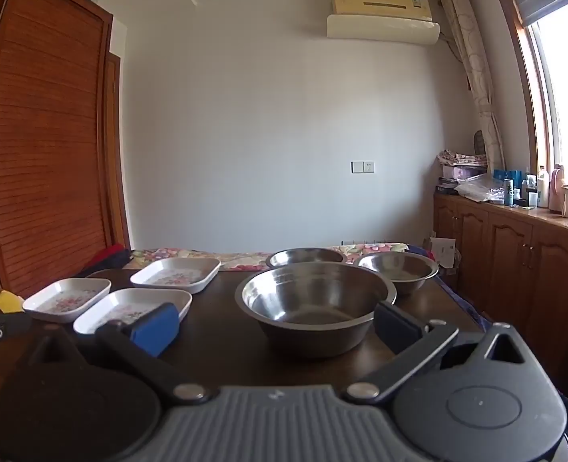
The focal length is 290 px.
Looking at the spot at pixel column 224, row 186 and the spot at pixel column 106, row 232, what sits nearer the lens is the spot at pixel column 106, row 232.
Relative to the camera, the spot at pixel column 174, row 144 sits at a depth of 219 centimeters.
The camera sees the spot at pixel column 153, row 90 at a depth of 210 centimeters.
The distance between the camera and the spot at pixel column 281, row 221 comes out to 226 centimeters.
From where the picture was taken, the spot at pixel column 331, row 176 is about 218 centimeters away.
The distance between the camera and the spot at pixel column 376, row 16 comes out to 170 centimeters.
